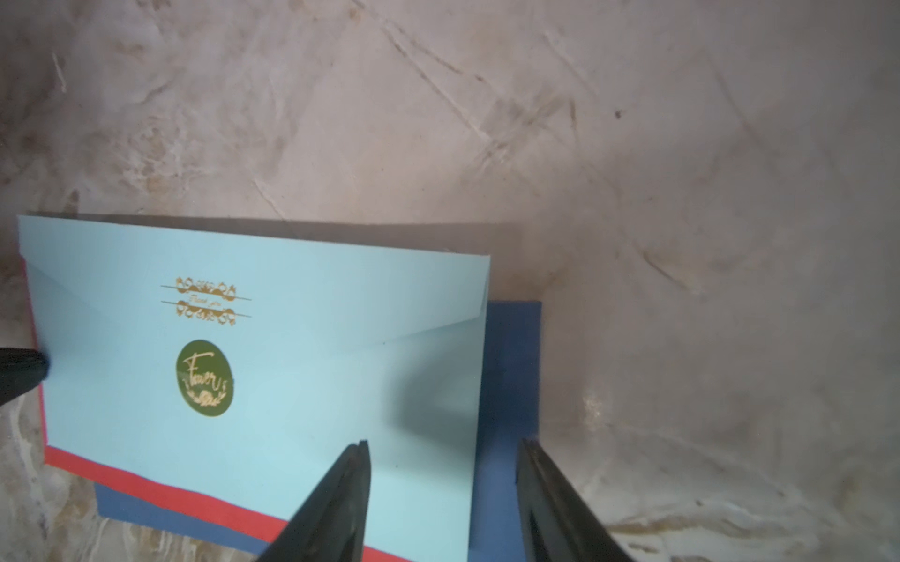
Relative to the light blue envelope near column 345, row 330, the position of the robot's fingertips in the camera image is lower.
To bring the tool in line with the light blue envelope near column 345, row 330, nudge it left.
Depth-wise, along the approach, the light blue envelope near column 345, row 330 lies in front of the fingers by 30 mm.
